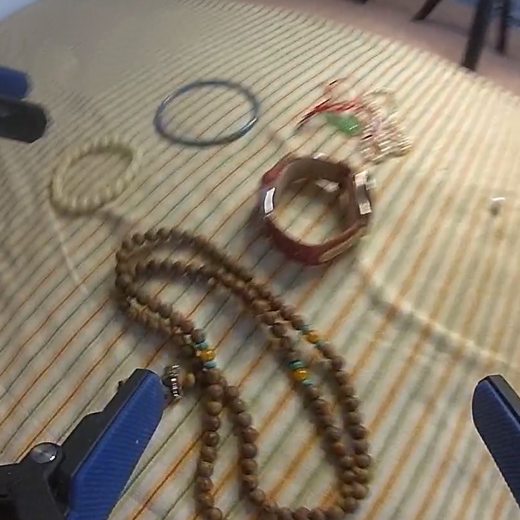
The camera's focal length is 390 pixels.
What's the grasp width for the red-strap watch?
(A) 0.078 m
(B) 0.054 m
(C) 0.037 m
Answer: (B) 0.054 m
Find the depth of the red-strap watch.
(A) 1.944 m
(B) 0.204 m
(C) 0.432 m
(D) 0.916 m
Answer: (B) 0.204 m
